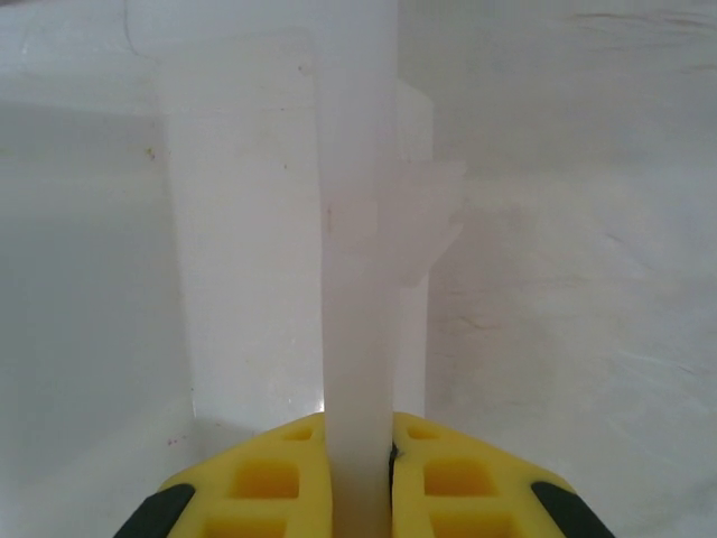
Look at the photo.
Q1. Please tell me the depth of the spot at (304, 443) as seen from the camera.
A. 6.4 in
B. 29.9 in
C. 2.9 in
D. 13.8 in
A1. C. 2.9 in

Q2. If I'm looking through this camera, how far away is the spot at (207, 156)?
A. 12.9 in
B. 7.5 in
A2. B. 7.5 in

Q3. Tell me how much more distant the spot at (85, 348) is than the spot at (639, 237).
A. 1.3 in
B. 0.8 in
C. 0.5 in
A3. A. 1.3 in

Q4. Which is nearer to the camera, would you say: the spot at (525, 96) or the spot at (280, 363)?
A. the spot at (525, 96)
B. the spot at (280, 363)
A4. A. the spot at (525, 96)

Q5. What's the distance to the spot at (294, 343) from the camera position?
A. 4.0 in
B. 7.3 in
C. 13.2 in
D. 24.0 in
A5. B. 7.3 in

